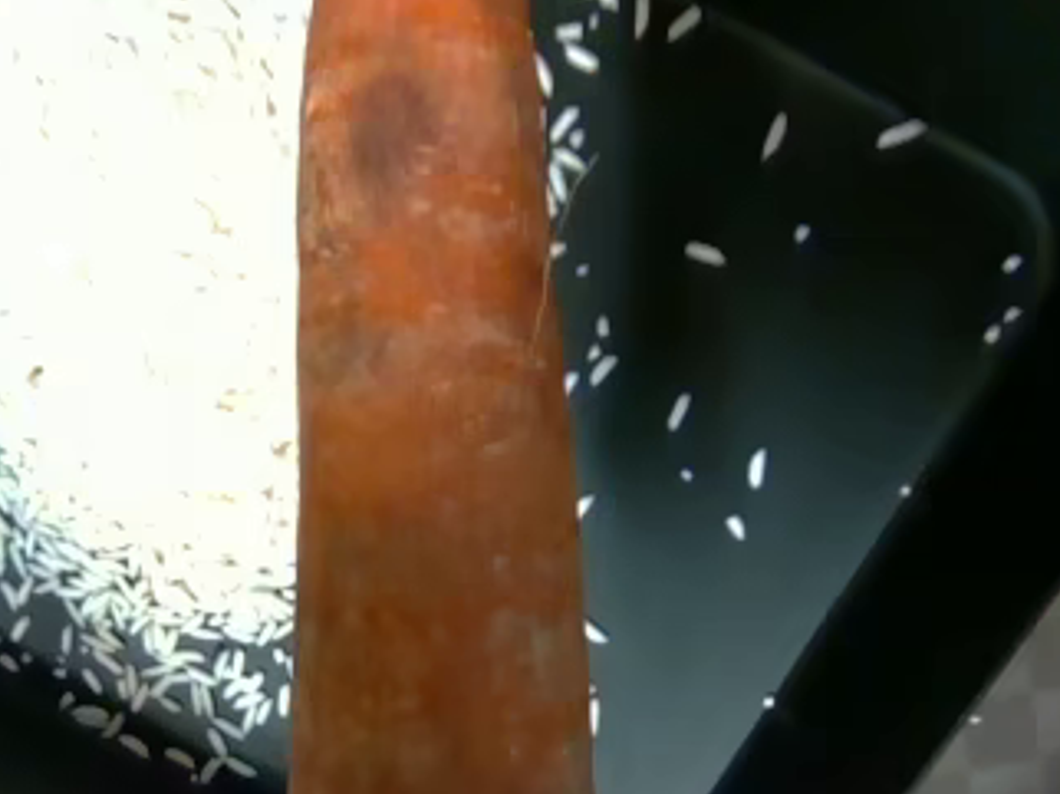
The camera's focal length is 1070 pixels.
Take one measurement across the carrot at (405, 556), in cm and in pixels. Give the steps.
Real span ≈ 2.3 cm
Edge pixels: (301, 556), (577, 556)
Apparent span = 577 - 301 = 276 px
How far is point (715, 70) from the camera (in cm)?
17.3
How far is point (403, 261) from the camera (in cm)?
9.2
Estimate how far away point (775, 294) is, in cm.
17.9
